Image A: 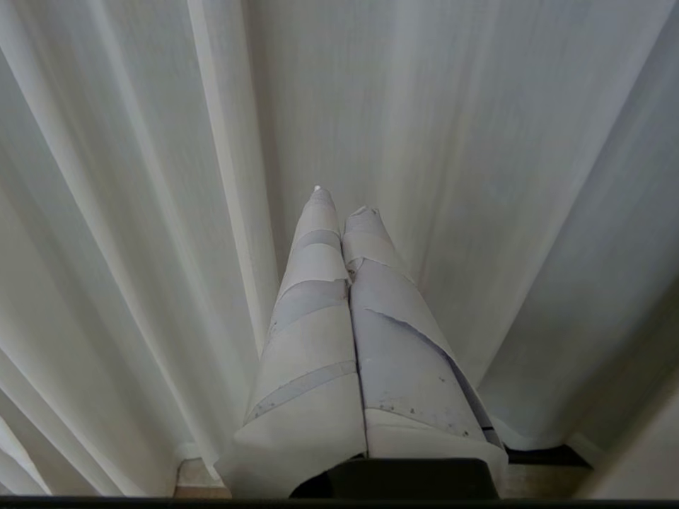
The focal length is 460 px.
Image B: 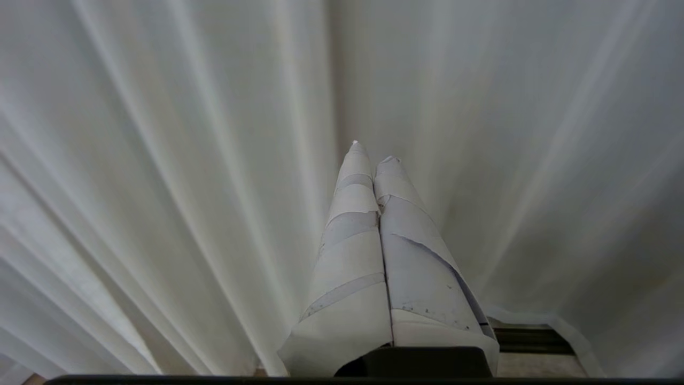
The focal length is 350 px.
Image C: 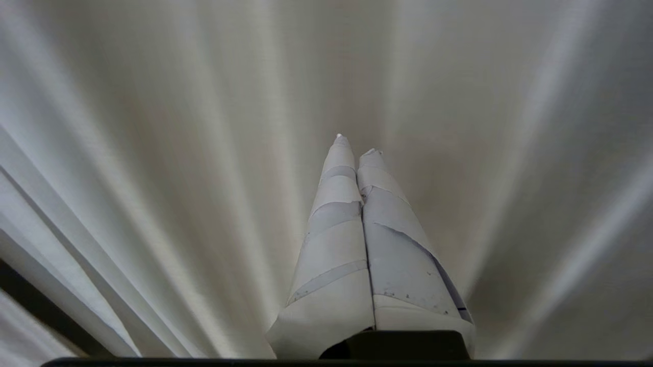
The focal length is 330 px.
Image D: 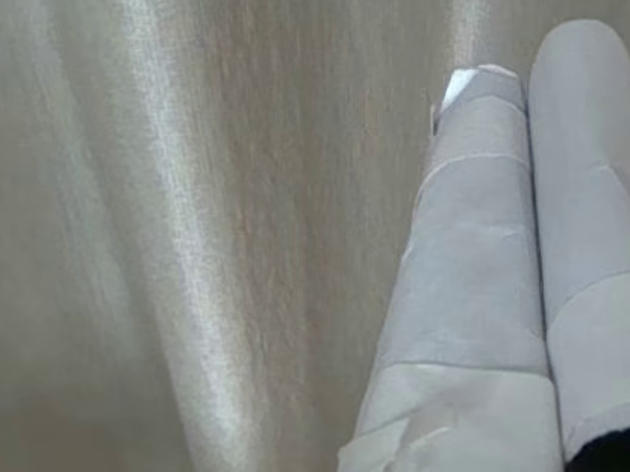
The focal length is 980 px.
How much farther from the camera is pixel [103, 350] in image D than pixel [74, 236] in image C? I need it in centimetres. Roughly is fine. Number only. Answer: 16
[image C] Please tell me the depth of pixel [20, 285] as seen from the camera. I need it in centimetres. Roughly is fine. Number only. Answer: 61
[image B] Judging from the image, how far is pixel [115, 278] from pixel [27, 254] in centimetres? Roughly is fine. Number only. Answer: 13
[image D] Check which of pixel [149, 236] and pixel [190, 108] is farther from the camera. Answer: pixel [149, 236]
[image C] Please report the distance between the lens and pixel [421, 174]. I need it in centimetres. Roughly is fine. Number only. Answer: 58
